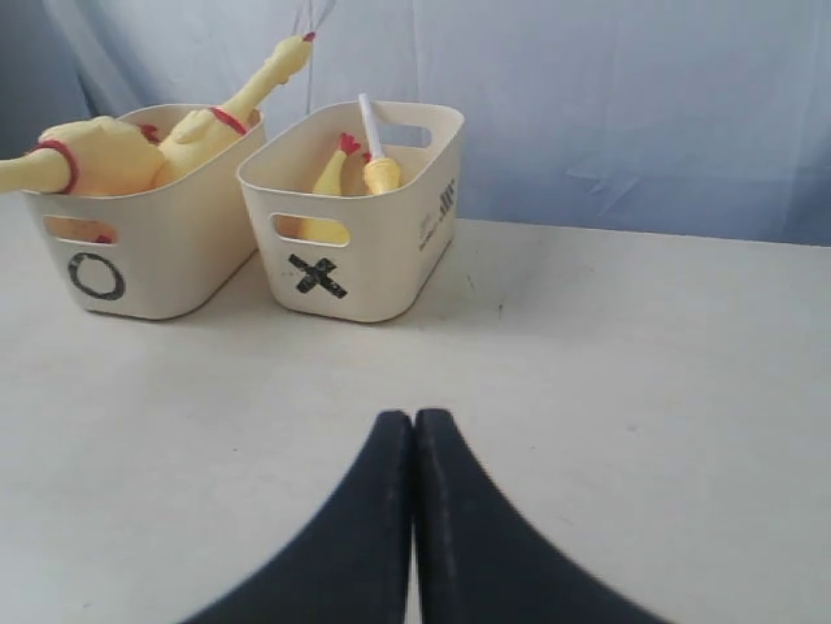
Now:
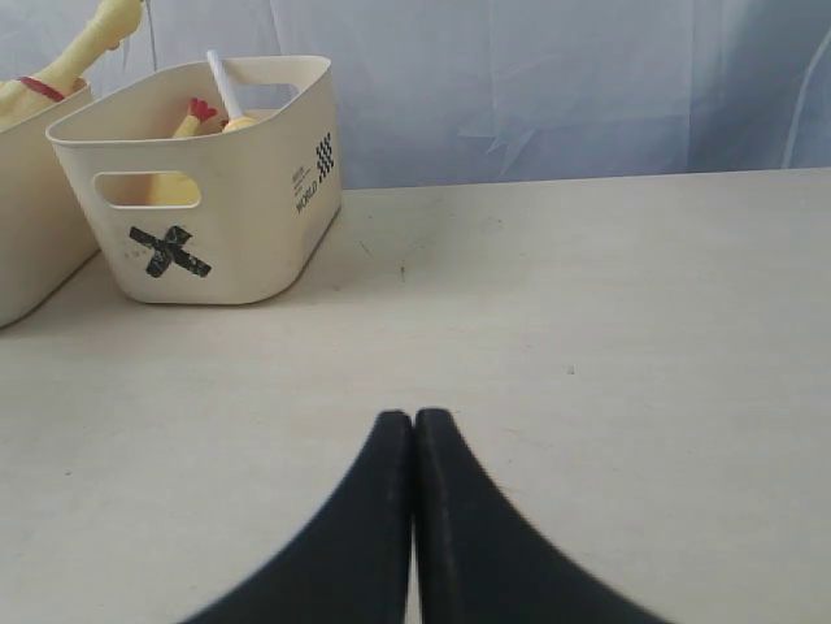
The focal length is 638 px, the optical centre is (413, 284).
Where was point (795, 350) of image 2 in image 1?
out of view
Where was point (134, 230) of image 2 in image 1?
[293, 257]
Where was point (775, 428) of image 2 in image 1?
[795, 509]
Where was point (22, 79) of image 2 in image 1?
[212, 110]
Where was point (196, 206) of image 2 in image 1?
[344, 246]
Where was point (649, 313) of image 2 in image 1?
[711, 385]
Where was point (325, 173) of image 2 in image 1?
[445, 213]
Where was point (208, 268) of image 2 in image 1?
[344, 292]
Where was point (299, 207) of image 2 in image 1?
[421, 247]
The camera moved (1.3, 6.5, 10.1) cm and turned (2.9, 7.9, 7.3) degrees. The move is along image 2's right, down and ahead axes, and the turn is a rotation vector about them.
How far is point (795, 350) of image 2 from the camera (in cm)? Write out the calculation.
In image 1: out of view, so can't triangulate
Depth by eye: about 41.6 cm
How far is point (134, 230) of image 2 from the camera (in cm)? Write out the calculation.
In image 1: (293, 257)
Lens distortion: small
Corrected for the turn = (293, 257) rotated by (-2.9, -7.9, -7.3) degrees = (199, 311)
Shift in y = 311 - 230 = 81 px
Pixels from centre = 311 - 284 = 27 px
Depth = (focal length * move down - pixels from centre * move ahead) / shift = (638 * 6.5 - 27 * 10.1) / 81 = (4147 - 272.7) / 81 = 3874.3 / 81 = 47.8 cm
